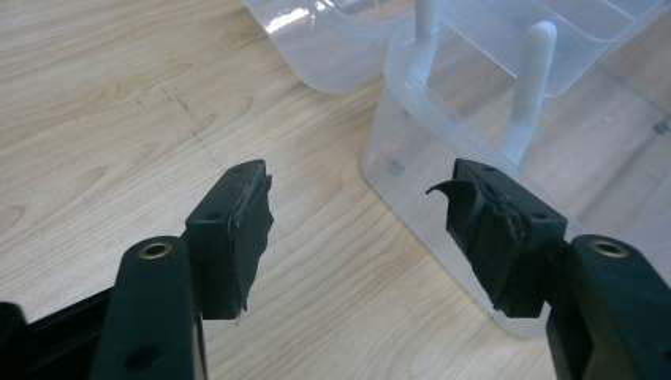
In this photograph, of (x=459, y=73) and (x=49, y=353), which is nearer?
(x=49, y=353)

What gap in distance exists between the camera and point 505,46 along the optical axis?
0.141 m

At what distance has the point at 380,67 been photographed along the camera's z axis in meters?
0.313

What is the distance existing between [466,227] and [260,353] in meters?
0.149

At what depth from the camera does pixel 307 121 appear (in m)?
0.273

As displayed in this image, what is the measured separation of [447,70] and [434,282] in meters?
0.201

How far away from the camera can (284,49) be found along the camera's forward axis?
1.009 ft

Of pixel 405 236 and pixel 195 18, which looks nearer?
pixel 405 236

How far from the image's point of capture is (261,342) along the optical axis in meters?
0.194

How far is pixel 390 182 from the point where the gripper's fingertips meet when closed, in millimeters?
124

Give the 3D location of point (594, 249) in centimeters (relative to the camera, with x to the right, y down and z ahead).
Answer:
(5.2, 1.2, 6.9)

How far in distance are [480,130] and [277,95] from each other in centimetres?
17.3

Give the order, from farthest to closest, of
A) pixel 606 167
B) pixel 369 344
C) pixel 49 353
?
1. pixel 606 167
2. pixel 369 344
3. pixel 49 353

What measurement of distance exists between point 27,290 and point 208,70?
193 mm

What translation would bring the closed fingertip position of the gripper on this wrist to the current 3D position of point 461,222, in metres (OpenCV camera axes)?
(0.026, 0.007, -0.013)

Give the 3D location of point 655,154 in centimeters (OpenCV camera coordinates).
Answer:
(29.2, -3.3, 31.1)

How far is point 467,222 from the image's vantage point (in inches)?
3.72

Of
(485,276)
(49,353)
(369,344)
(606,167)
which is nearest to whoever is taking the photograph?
(49,353)

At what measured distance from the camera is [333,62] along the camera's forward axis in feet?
1.011

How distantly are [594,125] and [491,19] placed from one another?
9.60 inches

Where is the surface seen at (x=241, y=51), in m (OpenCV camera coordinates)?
(-0.082, -0.121, 0.300)

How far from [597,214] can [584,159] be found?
2.14 inches

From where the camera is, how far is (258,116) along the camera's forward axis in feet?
0.883

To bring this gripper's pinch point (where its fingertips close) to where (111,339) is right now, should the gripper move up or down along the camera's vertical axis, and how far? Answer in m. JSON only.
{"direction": "down", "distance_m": 0.021}

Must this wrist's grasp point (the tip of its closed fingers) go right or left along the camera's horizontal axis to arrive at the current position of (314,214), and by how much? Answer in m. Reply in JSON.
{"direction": "left", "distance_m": 0.025}

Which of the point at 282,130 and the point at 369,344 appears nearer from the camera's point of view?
the point at 369,344

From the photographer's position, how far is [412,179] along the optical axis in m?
0.214
